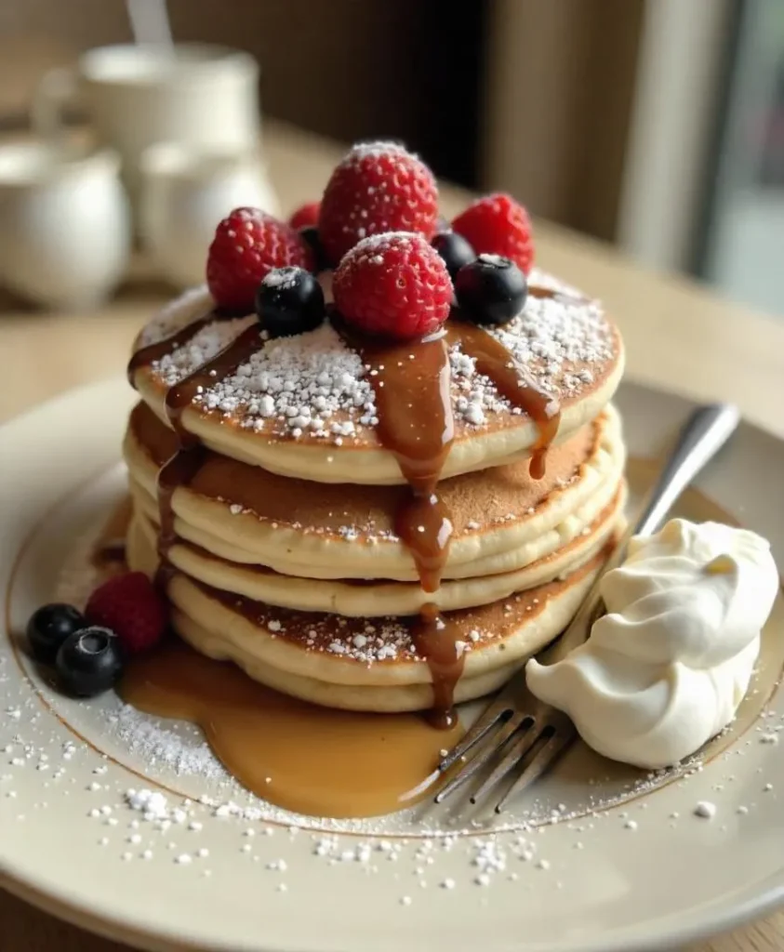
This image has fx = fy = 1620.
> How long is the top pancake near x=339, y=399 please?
~0.107 m
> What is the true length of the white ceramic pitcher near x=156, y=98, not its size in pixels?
~0.090 m
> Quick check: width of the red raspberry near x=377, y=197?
~0.022 m
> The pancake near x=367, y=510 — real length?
~0.107 m
